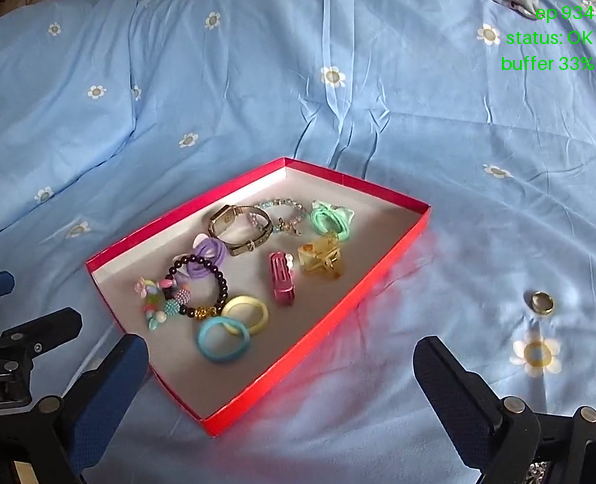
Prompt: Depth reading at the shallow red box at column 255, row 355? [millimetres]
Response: 209 mm

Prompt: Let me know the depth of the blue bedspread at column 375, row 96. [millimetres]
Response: 513 mm

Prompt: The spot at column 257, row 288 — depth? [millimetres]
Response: 265 mm

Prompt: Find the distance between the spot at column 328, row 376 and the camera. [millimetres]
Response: 190 mm

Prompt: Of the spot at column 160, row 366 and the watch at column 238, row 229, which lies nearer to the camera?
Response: The spot at column 160, row 366

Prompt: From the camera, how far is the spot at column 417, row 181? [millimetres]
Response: 379 mm

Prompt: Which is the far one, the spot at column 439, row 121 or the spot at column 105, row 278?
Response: The spot at column 439, row 121

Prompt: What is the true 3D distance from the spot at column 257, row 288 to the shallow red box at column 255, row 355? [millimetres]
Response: 69 mm

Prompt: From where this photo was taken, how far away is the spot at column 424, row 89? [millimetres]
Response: 486 mm

